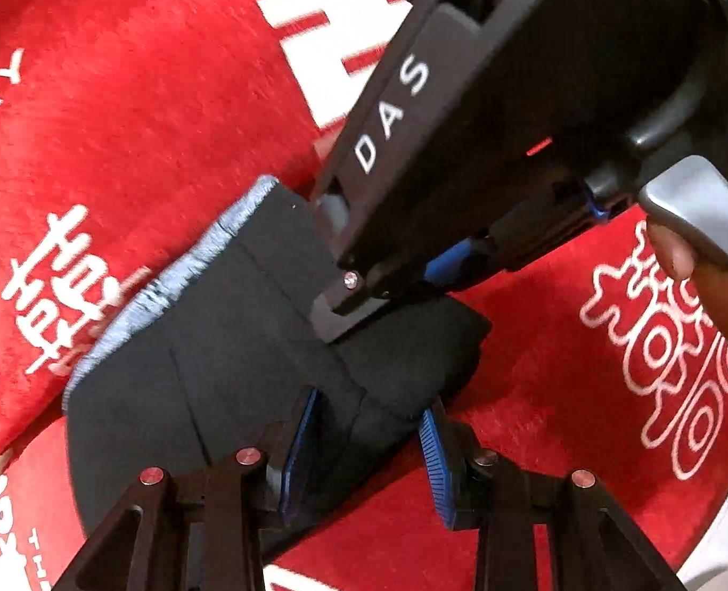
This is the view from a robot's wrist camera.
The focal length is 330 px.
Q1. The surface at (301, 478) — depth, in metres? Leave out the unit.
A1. 0.079

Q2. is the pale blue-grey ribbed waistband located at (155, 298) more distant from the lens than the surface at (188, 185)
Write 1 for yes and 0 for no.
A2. 0

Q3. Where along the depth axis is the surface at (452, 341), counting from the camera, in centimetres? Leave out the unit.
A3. 11.7

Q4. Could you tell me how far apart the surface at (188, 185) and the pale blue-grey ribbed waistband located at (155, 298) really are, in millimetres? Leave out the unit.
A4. 96

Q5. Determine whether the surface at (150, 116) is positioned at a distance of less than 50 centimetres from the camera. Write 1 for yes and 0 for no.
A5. 1

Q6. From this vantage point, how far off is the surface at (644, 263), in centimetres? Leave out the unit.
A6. 19.9

